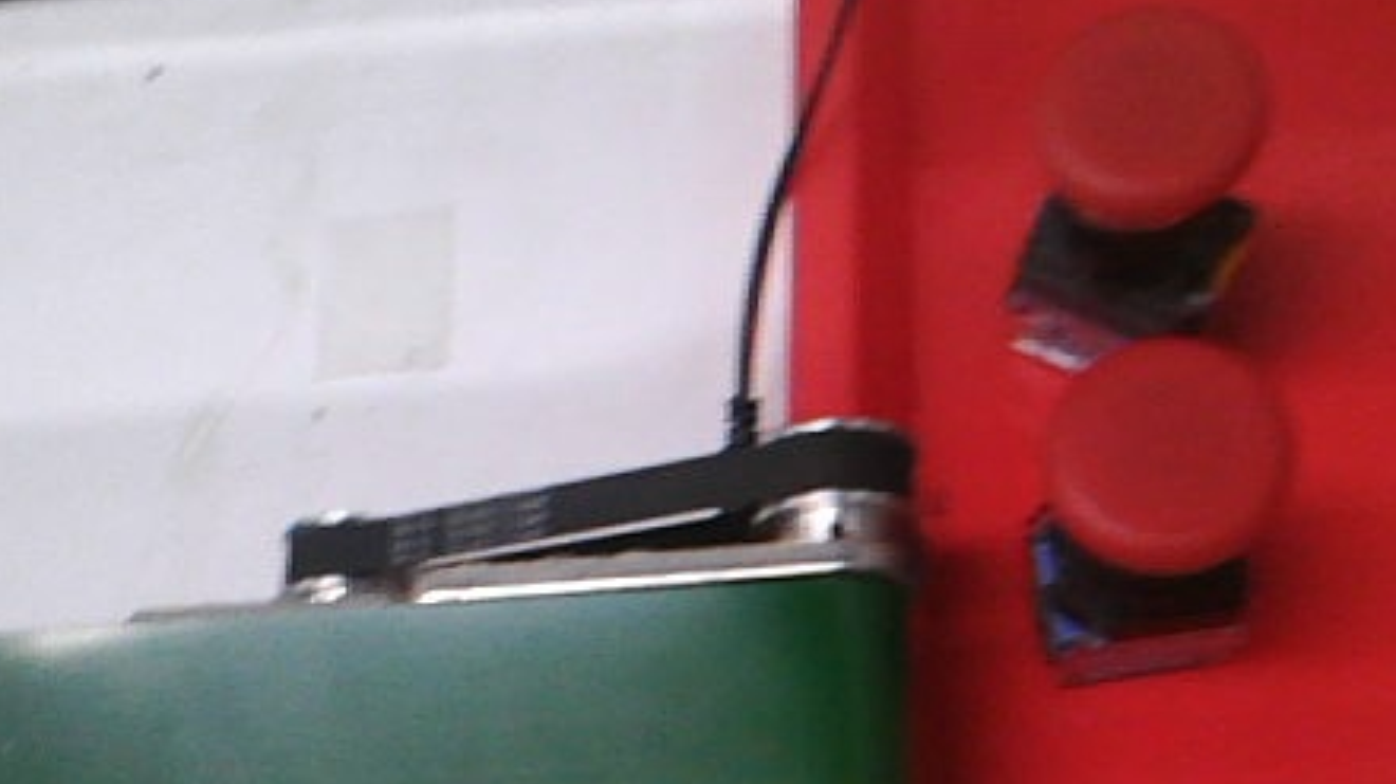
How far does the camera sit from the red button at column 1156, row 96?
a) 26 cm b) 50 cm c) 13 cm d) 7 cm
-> a) 26 cm
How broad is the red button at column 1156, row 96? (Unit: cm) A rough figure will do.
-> 4 cm
